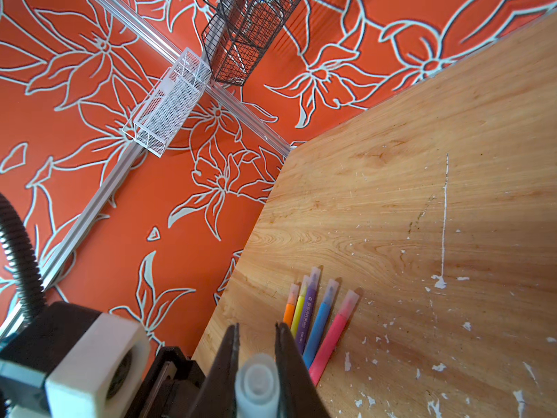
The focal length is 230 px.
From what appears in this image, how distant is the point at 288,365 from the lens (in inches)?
2.82

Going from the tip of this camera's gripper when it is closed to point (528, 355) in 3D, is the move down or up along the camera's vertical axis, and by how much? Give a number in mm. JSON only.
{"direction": "down", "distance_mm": 57}

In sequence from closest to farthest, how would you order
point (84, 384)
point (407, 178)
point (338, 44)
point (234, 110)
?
1. point (84, 384)
2. point (407, 178)
3. point (338, 44)
4. point (234, 110)

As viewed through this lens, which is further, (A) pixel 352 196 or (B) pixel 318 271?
(A) pixel 352 196

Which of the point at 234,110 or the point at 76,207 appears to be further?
the point at 234,110

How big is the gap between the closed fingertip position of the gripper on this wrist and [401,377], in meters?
0.235

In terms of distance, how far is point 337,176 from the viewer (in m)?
0.534

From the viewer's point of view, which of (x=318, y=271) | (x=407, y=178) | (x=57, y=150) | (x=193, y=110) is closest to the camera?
(x=407, y=178)

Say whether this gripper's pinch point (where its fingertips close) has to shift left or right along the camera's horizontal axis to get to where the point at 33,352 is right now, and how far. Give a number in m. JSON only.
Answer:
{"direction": "left", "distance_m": 0.085}

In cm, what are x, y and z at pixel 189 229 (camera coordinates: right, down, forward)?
(-28.2, 5.8, 71.5)

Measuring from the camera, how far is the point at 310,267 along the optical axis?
0.450 metres

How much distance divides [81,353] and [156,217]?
2.129ft

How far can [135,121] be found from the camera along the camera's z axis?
1.701ft

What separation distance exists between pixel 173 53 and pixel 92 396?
0.852 m

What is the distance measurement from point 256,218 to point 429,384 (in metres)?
0.652

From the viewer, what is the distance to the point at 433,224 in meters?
0.310

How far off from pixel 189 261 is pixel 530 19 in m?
0.837

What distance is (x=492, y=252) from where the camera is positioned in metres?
0.250

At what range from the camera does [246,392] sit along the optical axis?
0.222ft

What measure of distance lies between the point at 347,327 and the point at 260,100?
0.660 meters

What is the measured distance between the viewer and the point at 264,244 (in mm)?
649

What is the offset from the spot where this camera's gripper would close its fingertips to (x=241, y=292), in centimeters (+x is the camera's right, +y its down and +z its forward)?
(-9.0, 15.6, 51.8)

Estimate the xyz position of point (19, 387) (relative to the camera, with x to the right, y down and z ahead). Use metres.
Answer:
(-0.098, 0.063, 0.082)

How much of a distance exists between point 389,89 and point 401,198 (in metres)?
0.307

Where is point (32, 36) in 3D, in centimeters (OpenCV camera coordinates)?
(-64.4, -42.3, 54.3)

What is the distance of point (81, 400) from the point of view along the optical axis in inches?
3.13

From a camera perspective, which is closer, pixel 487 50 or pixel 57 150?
pixel 487 50
